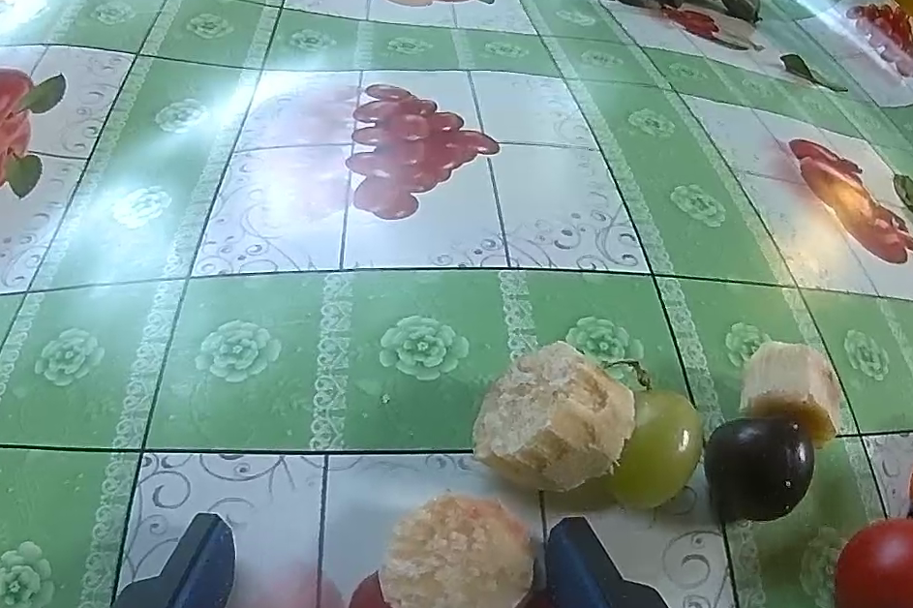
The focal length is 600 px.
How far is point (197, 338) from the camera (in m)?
0.160
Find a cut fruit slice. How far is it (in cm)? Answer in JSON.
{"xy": [790, 380], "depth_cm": 12.3}
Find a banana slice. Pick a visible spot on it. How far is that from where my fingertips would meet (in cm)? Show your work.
Where the fingertips would meet: at (386, 541), depth ≈ 13.1 cm
Banana slice: at (456, 572), depth ≈ 11.0 cm
Forward = object depth - fingertip depth = 11.0 - 13.1 = -2.1 cm
Right of the fingertips ≈ 1.3 cm
Down from the fingertips ≈ 0.1 cm
Distance = sqrt(forward^2 + right^2 + down^2) = sqrt((-2.1)^2 + 1.3^2 + 0.1^2) = 2.5 cm
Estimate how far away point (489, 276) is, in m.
0.171
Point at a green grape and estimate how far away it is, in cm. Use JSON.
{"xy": [661, 454], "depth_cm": 11.8}
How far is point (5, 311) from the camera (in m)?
0.168
